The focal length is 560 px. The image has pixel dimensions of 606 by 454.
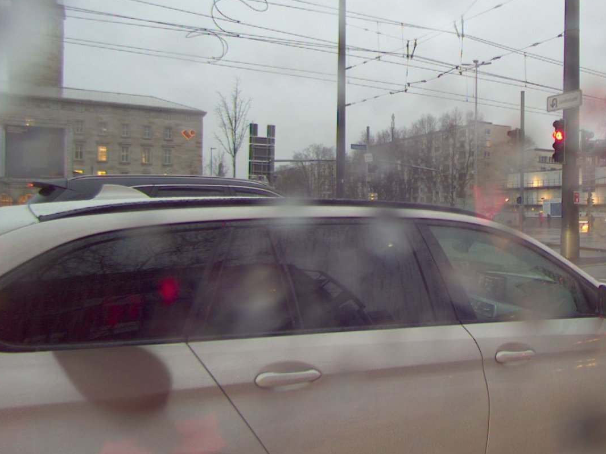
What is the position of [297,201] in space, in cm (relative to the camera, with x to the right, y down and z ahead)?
(-2, -10, 226)

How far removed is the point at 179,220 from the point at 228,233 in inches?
7.3

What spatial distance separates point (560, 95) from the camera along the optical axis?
1371 centimetres

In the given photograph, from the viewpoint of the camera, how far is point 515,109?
14268 millimetres

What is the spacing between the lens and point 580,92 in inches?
516

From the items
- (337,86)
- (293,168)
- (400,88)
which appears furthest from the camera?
(337,86)

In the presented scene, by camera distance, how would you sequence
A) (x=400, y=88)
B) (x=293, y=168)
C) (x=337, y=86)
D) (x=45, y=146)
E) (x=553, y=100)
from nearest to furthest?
(x=293, y=168)
(x=553, y=100)
(x=400, y=88)
(x=337, y=86)
(x=45, y=146)

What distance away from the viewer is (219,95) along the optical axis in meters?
22.1

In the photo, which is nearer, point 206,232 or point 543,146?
point 206,232

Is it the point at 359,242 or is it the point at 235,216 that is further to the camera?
the point at 359,242

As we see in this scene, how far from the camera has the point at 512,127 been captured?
571 inches

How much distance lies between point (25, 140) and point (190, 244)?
177 feet

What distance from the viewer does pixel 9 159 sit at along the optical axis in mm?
50417

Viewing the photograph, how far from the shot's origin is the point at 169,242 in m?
2.04

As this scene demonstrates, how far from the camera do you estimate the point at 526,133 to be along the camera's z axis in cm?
1435

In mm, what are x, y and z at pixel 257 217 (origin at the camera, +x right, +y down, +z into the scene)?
(-162, -32, 2126)

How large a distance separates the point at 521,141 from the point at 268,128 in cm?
2979

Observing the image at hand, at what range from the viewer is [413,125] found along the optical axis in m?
22.8

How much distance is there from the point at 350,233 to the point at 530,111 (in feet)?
45.1

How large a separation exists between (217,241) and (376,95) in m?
21.5

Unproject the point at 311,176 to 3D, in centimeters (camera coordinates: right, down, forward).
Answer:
(4, -19, 229)

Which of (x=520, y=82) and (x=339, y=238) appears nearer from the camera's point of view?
(x=339, y=238)

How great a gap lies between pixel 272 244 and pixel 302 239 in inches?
4.6
